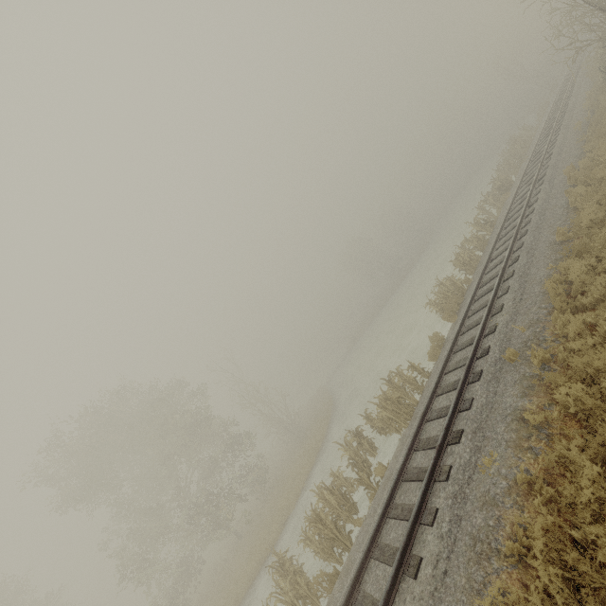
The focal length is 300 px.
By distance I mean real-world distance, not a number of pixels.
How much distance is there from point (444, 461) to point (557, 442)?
256 centimetres

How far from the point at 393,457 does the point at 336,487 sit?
101 inches

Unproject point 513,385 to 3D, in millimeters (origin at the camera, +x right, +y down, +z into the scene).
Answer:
(5087, 2001, 7316)

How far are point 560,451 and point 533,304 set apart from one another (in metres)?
4.89

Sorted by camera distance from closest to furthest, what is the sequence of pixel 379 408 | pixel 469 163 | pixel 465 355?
1. pixel 465 355
2. pixel 379 408
3. pixel 469 163

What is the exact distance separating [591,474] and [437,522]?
2989mm

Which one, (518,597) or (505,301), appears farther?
(505,301)

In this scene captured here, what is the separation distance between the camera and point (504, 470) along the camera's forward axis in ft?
19.5

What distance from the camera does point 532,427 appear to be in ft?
20.4

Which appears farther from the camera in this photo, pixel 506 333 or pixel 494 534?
pixel 506 333

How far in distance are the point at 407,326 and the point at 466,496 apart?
68.2ft

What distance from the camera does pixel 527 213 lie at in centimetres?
1410

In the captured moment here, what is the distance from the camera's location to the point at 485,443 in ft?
22.5

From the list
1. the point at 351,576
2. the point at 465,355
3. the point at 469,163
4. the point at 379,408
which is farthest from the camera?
the point at 469,163

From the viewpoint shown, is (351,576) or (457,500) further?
(351,576)

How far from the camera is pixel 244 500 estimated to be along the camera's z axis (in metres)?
23.7

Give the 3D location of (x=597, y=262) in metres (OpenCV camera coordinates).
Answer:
(7.97, -1.09, 8.22)

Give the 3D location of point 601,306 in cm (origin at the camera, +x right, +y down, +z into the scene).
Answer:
(663, 7, 672)

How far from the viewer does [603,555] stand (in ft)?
12.9

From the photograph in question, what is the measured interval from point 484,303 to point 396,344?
1417cm
